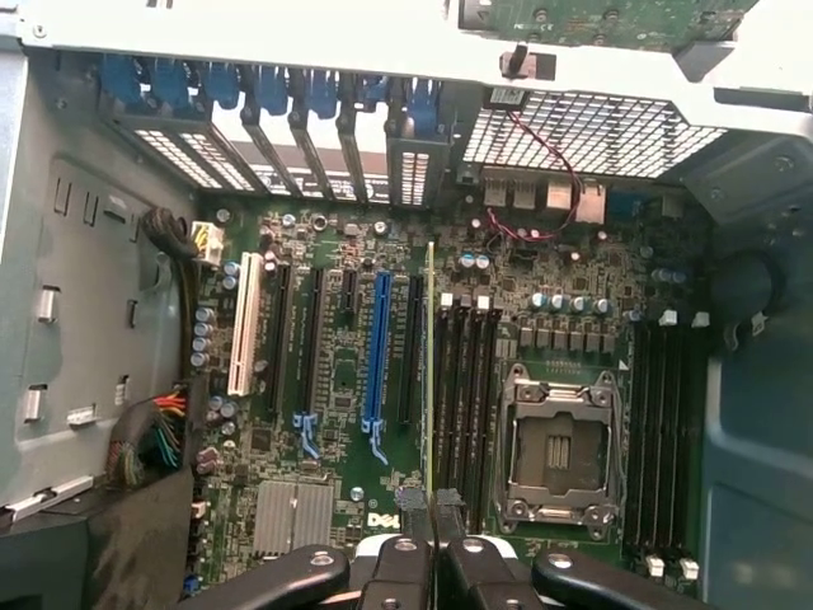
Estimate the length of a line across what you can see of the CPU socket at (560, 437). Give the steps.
Actual size ≈ 8.4 cm
Opposite edges: (554, 523), (564, 385)
Apparent size = sqrt((564 - 554)^2 + (523 - 385)^2) = 138 px
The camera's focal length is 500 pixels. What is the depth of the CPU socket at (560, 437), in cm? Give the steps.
Distance from the camera = focal length * actual size / apparent size = 500 * 8.4 / 138 = 30.4 cm
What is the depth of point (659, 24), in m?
0.294
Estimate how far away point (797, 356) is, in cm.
24.9
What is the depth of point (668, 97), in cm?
17.2
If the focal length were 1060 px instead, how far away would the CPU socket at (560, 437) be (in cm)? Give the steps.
Distance from the camera = focal length * actual size / apparent size = 1060 * 8.4 / 138 = 64.5 cm
